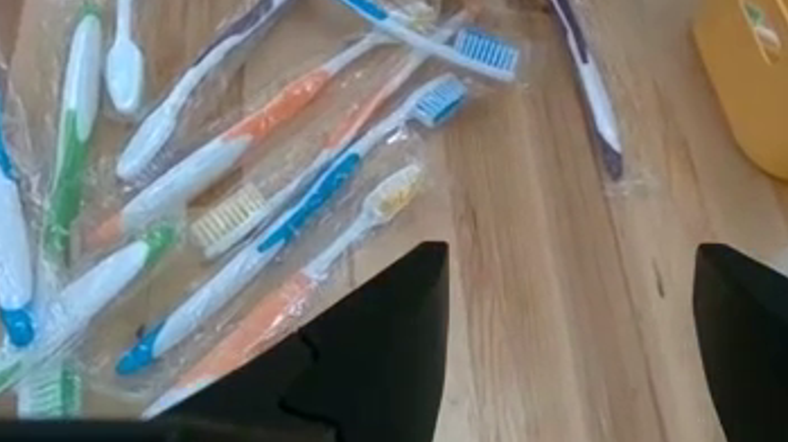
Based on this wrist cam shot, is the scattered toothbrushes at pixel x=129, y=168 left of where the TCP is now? Yes.
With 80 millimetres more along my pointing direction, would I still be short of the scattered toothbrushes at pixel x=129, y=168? Yes.
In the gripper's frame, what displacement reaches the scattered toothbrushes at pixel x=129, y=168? 153 millimetres left, 49 millimetres down and 160 millimetres forward.
